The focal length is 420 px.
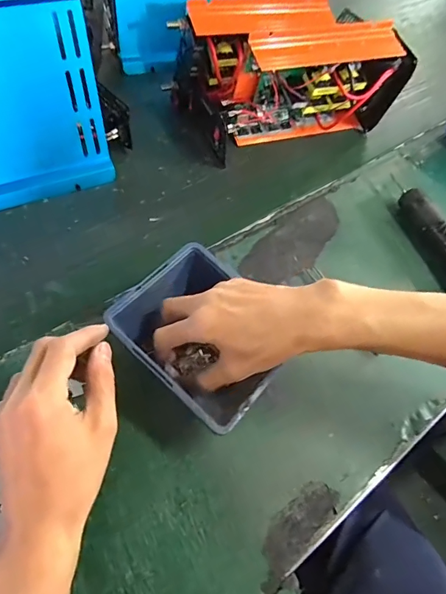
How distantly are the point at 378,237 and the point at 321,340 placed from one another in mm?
264

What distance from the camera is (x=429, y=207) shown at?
0.522m

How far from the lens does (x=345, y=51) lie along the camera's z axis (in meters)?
0.527

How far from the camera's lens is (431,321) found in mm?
306

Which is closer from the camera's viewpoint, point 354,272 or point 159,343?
point 159,343

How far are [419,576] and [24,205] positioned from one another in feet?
2.060

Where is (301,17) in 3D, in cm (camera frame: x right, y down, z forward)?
(10.7, -38.3, 56.8)

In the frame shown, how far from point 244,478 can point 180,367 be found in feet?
0.352

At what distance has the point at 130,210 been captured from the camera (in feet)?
1.684

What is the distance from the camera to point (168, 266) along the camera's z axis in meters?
0.381

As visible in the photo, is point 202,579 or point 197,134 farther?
point 197,134

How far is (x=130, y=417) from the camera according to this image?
36.5 cm

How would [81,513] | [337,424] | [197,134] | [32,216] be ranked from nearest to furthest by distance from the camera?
[81,513] → [337,424] → [32,216] → [197,134]

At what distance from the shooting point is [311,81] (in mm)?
558

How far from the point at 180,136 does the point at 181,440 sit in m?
0.422

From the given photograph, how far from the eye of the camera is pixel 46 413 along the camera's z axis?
0.263 metres

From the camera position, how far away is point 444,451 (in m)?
1.167

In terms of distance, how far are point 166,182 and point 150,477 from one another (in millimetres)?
357

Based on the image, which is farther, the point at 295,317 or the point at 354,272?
the point at 354,272

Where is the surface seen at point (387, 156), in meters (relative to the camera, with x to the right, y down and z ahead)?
(0.238, -0.204, 0.615)

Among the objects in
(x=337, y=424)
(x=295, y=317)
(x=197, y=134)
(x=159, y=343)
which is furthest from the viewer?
(x=197, y=134)

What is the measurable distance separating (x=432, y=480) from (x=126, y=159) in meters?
1.150

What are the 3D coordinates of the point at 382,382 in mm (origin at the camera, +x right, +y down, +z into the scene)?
(157, 84, 427)
